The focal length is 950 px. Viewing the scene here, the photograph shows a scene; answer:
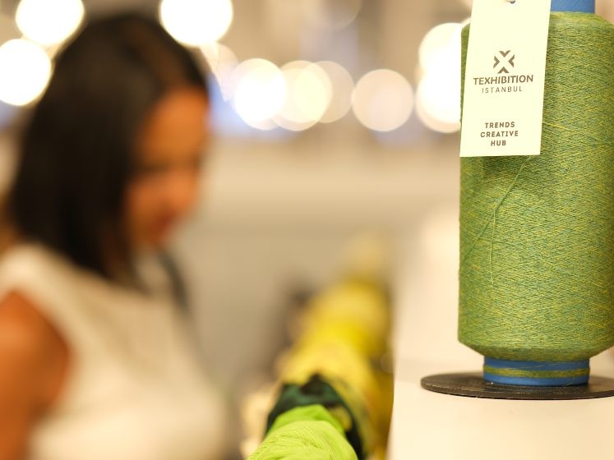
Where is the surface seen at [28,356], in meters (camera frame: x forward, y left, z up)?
(1.77, 0.52, -0.24)

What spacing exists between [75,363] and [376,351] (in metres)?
0.74

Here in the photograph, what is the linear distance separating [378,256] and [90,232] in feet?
3.60

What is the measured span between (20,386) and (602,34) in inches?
54.4

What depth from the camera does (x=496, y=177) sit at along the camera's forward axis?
0.66 meters

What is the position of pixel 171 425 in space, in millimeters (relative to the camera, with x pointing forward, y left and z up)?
(1969, 282, -407)

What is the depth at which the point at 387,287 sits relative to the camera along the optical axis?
7.82 ft

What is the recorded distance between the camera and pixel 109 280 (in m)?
2.02

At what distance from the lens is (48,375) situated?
184 centimetres

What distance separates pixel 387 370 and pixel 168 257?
4.70 ft

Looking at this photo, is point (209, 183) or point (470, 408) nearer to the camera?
point (470, 408)

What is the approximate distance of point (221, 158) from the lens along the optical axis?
4.08m

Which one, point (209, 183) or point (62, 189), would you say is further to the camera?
point (209, 183)

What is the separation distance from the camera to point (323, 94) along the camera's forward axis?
417 cm

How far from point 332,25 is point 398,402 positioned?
3.71m

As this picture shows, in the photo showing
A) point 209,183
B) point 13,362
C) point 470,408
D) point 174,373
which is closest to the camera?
point 470,408

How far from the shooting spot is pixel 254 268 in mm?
4049

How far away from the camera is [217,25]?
4.17 m

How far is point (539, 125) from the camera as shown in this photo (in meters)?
0.63

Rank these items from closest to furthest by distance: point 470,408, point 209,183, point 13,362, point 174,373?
point 470,408 → point 13,362 → point 174,373 → point 209,183

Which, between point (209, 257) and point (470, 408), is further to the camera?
point (209, 257)

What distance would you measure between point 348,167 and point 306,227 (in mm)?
310

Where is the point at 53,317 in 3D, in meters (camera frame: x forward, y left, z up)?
(1.86, 0.50, -0.17)
